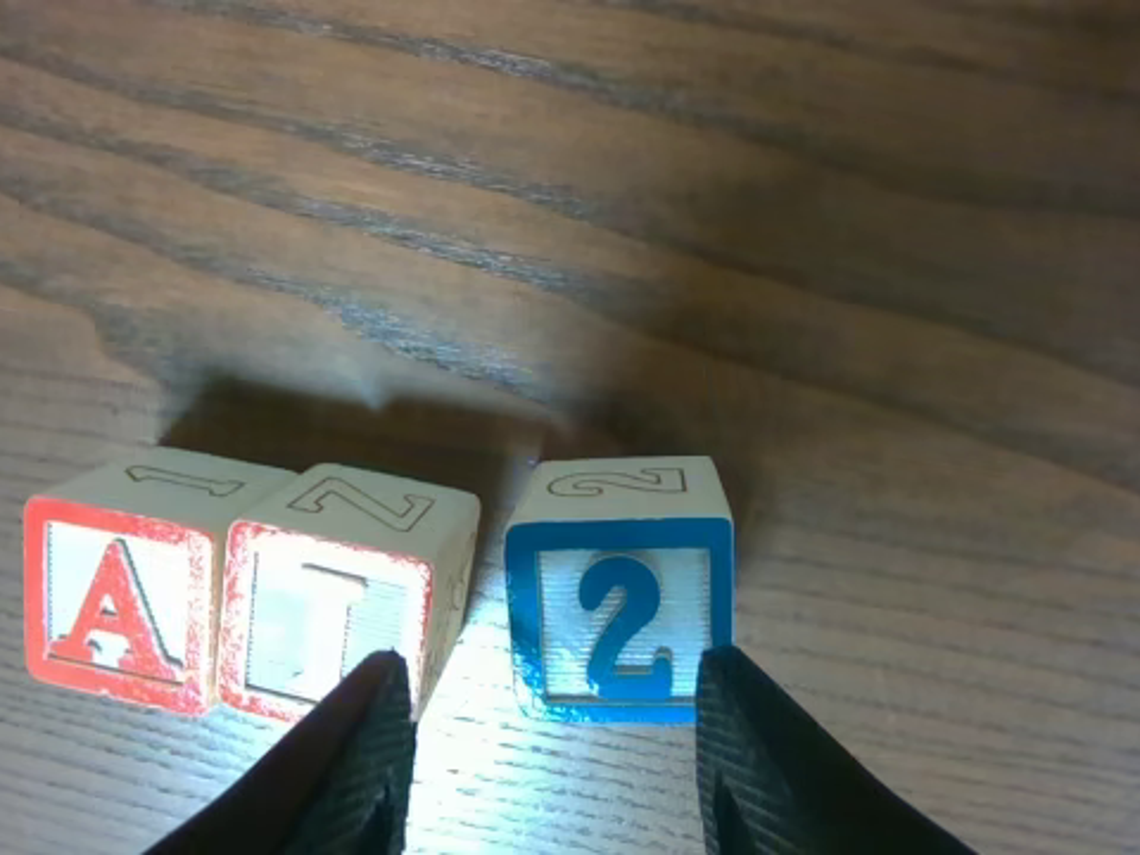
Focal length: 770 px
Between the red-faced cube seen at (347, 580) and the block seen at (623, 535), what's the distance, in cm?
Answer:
Straight line: 3.8 cm.
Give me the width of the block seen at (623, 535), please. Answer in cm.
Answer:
It's about 2.9 cm across.
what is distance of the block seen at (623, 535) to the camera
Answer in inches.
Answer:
I'd estimate 4.0 in.
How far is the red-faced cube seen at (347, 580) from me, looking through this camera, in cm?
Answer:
The camera is 10.4 cm from the red-faced cube seen at (347, 580).
